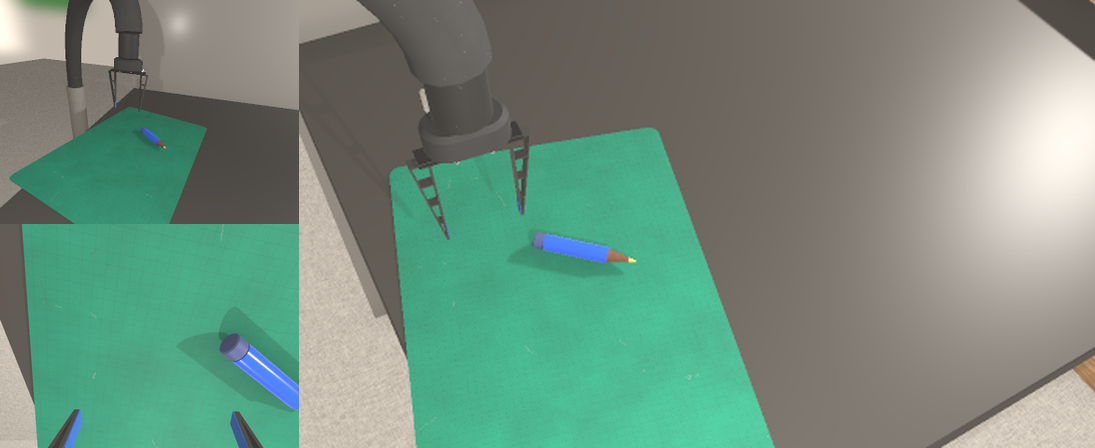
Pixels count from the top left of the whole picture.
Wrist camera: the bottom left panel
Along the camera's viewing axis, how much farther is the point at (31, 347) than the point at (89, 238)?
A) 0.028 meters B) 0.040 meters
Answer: B
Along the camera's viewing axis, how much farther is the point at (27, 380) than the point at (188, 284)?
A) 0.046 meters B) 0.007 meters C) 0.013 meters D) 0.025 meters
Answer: A
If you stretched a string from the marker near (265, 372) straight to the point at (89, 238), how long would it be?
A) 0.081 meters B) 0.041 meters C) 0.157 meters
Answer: C
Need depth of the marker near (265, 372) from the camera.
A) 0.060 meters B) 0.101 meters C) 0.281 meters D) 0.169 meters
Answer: D
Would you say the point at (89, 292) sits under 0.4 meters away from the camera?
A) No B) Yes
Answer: B
